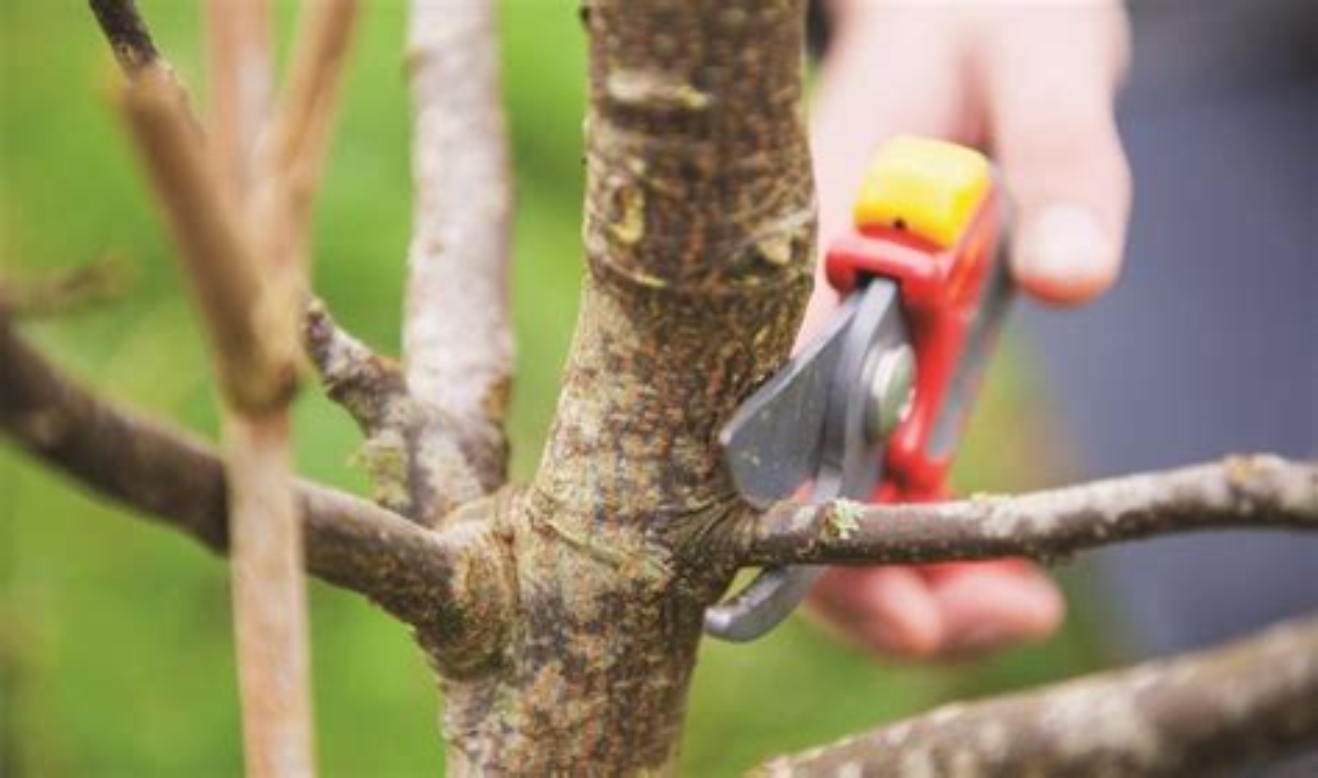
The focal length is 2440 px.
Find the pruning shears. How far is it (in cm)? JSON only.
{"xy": [877, 359], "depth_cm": 41.8}
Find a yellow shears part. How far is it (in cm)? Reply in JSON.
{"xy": [924, 190], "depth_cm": 43.0}
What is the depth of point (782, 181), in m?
0.345
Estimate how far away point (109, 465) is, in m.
0.295
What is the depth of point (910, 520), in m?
0.351
